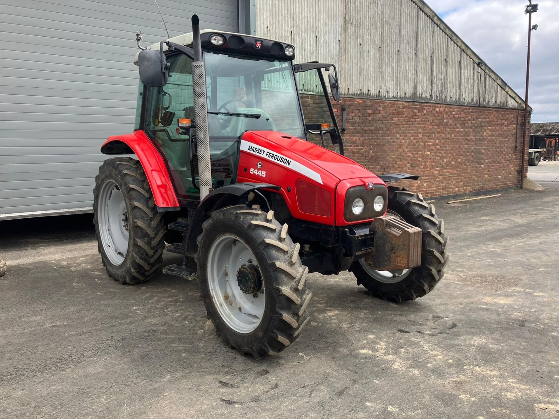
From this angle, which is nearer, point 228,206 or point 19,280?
point 228,206

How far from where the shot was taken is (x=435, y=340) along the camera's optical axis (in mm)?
3566

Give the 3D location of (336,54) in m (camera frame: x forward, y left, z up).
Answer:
(10.26, -1.23, 3.33)

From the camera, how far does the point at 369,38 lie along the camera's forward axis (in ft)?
35.7

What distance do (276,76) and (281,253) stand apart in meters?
2.06

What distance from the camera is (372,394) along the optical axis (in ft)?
9.18

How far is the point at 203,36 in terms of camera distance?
13.0ft

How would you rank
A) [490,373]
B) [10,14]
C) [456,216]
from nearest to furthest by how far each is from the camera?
[490,373]
[10,14]
[456,216]

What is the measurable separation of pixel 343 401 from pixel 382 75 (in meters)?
9.70

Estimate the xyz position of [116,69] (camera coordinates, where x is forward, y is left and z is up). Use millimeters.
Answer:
(7504, 2559, 2197)

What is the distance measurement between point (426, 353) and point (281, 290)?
3.96ft

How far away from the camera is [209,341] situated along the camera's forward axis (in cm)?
354

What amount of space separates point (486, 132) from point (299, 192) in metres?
12.4

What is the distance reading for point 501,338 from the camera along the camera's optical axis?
11.9ft

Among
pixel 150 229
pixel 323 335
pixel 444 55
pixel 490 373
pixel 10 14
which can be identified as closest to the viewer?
pixel 490 373

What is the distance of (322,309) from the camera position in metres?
4.26

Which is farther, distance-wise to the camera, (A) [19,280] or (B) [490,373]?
(A) [19,280]

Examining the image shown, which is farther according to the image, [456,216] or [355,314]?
[456,216]

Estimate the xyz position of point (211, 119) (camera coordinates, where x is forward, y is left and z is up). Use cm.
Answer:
(401, 57, 76)

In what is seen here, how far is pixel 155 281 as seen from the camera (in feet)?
16.7

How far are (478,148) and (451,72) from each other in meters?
2.49

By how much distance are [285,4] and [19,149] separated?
5.50 metres

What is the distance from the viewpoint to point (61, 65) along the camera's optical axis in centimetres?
698
